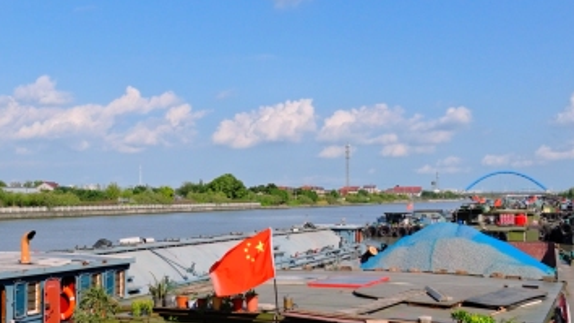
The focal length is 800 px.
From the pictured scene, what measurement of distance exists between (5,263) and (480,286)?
9.12 meters

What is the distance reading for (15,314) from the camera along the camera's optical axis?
46.3 feet

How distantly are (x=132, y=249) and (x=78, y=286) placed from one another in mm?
7864

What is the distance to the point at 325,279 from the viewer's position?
45.3ft

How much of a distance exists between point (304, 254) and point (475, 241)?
469 inches

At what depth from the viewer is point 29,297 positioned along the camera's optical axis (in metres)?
14.6

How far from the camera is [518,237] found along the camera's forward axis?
39.8 m

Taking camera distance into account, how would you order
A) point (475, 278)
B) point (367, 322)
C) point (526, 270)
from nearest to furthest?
point (367, 322), point (475, 278), point (526, 270)

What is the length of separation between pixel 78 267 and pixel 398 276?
6.34m

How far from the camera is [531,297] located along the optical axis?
12139 mm

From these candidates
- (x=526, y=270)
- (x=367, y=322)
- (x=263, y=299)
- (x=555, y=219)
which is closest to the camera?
(x=367, y=322)

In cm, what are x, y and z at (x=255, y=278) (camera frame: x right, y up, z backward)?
(-38, -138, -941)

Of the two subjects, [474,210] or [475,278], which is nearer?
[475,278]

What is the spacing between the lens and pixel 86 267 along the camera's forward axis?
53.1 ft

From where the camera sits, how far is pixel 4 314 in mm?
13879

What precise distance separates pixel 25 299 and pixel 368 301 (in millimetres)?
6957

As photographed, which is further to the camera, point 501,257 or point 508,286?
point 501,257

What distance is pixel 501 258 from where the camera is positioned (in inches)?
805

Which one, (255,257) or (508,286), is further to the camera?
(508,286)

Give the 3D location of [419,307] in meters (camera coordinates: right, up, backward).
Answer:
(1.71, -1.92, -10.76)

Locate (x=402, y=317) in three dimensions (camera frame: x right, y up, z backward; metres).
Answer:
(1.37, -1.86, -9.78)

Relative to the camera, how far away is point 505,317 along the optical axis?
416 inches

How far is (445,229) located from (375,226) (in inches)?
1585
